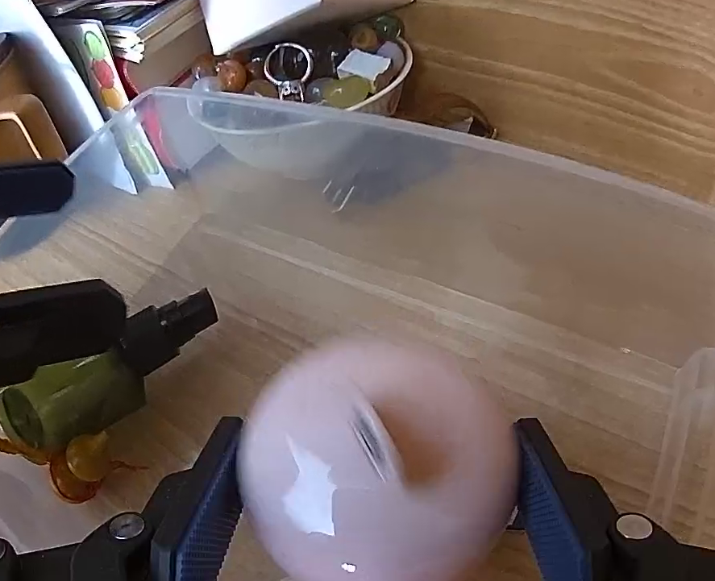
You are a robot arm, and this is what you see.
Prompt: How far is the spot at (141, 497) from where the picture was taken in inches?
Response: 6.5 in

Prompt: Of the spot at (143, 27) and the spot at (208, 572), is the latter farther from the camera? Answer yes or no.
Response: no

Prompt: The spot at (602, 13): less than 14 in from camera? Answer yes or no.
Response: yes

